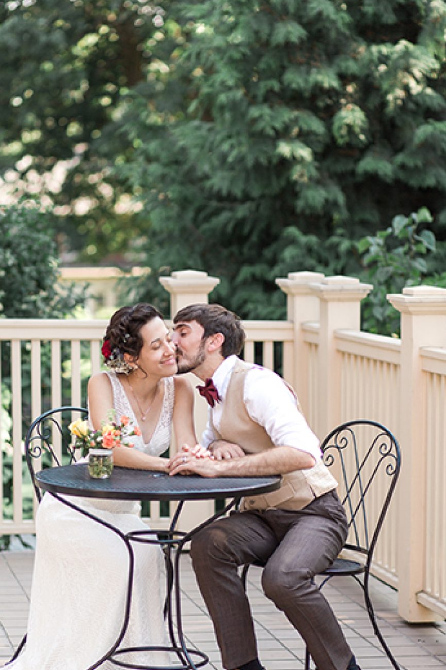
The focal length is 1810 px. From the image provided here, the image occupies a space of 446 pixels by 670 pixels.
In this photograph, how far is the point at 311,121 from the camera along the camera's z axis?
12.8 metres

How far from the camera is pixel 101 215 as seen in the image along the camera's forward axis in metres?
23.4

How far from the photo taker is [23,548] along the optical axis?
39.7 feet

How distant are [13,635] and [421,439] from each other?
1.81m

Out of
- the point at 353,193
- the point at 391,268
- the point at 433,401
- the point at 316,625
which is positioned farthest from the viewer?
the point at 353,193

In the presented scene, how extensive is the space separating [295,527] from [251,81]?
7.77 meters

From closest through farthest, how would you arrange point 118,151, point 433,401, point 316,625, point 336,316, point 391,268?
1. point 316,625
2. point 433,401
3. point 336,316
4. point 391,268
5. point 118,151

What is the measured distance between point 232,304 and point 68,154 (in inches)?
350

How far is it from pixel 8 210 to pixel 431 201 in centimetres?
326

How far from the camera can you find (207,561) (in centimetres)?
575

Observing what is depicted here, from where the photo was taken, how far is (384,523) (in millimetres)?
7979

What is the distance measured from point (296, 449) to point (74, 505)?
2.47ft

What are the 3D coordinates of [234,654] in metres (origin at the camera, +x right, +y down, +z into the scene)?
(0.04, 1.03, 5.82)

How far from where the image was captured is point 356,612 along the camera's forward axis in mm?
7844

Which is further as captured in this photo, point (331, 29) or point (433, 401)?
point (331, 29)

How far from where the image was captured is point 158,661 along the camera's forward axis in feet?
19.9

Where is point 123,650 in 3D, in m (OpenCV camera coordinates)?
(-0.32, 1.02, 5.88)

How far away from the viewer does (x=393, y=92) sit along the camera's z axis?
501 inches

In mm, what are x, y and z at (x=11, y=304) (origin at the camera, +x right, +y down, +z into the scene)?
(-1528, -221, 13088)

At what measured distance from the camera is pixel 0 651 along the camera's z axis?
6.86 metres

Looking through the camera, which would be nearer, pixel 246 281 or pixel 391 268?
pixel 391 268

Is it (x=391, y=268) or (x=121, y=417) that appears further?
(x=391, y=268)

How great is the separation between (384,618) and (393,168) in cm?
601
